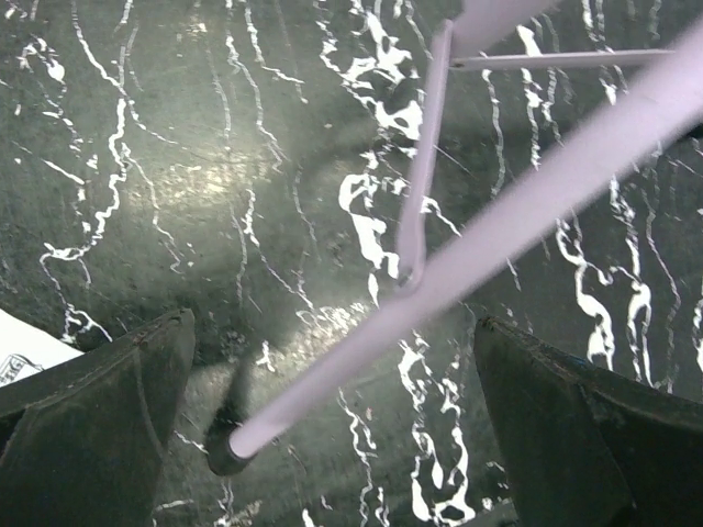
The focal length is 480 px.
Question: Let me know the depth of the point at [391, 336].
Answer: Approximately 5.7 inches.

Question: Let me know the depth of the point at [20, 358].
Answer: Approximately 8.0 inches.

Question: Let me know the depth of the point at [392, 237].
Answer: Approximately 10.5 inches.

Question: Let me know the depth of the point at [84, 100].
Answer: Approximately 8.3 inches.

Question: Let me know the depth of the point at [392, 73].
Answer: Approximately 10.4 inches.

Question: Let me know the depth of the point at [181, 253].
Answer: Approximately 8.9 inches.

